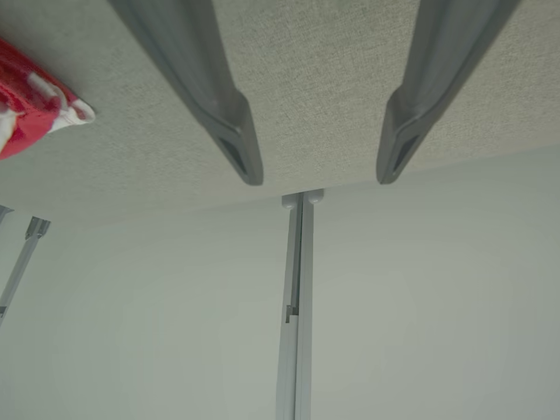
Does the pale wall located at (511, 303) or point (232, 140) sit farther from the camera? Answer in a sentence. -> As for the pale wall located at (511, 303) and point (232, 140), the farther away is the pale wall located at (511, 303).
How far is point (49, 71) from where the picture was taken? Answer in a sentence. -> From where the picture was taken, point (49, 71) is about 8.8 in away.
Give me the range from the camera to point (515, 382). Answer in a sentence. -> The depth at point (515, 382) is 15.6 in.
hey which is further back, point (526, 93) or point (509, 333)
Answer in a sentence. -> Of point (526, 93) and point (509, 333), the more remote from the camera is point (509, 333).
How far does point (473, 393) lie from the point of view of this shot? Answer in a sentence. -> Looking through the camera, point (473, 393) is about 16.4 in away.
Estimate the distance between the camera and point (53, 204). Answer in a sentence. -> From where the picture was taken, point (53, 204) is about 18.9 in away.
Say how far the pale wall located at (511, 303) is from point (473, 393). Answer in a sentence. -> The vector from the pale wall located at (511, 303) to point (473, 393) has a length of 6.2 in.
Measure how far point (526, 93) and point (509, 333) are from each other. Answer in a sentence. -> The actual distance between point (526, 93) and point (509, 333) is close to 16.1 in.
